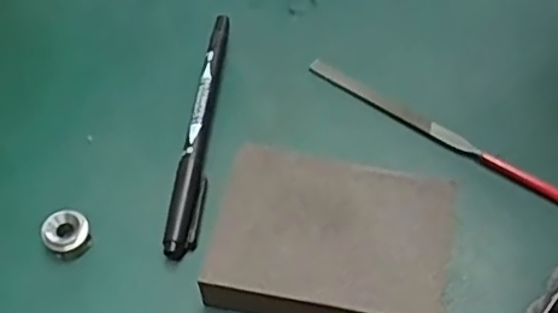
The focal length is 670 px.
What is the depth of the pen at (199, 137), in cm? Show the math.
Edges: (225, 14), (176, 260)
Actual span parallel to the image plane ≈ 12.0 cm
Apparent span = √((225 − 176)² + (260 − 14)²) = 251 px
Distance from the camera = focal length × actual span ÷ apparent span = 670 × 12.0 ÷ 251 = 32.0 cm
